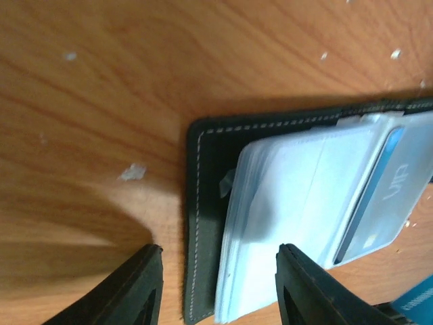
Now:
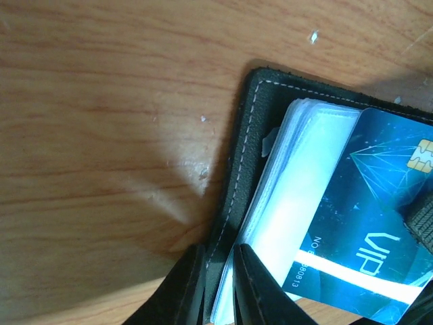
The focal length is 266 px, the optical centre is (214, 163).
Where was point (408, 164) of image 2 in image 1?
out of view
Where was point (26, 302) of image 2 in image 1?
[145, 111]
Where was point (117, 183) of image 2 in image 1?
[270, 21]
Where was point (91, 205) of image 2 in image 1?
[243, 31]
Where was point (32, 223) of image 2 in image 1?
[196, 18]
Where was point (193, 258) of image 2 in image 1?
on the gripper
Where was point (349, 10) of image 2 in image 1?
out of view
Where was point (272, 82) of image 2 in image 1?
moved
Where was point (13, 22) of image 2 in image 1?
out of view
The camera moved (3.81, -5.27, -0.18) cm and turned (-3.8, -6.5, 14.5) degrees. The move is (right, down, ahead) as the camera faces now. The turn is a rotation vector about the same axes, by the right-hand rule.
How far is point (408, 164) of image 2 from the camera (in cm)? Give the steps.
Match in image 1: out of view, so can't triangulate
Depth: about 9.5 cm
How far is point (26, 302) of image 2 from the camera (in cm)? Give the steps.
Match in image 1: (145, 111)
Lens distortion: small
Corrected for the turn = (145, 111) rotated by (3.8, 6.5, -14.5) degrees = (163, 109)
Shift in y = 109 - 302 = -193 px
Pixels from centre = 109 - 163 = -54 px
Depth = (focal length * move down - pixels from centre * move ahead) / shift = (266 * (-5.27) - (-54) * (-0.18)) / (-193) = (-1401.82 - 9.72) / (-193) = -1411.54 / (-193) = 7.3 cm
